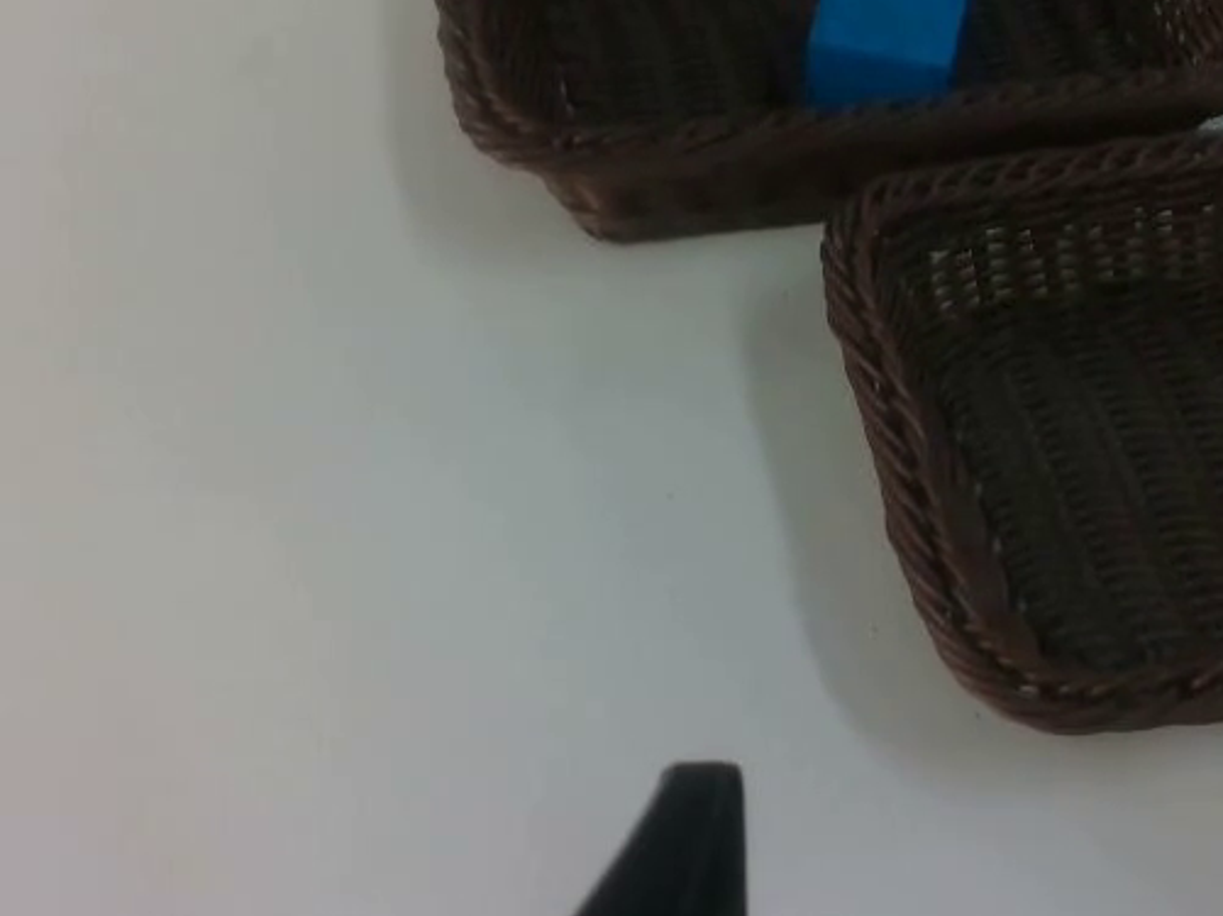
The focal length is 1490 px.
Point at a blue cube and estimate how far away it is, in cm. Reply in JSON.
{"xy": [892, 3], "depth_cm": 50.9}
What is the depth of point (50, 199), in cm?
53.6
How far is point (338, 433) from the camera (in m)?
0.482
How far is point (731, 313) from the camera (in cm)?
51.6
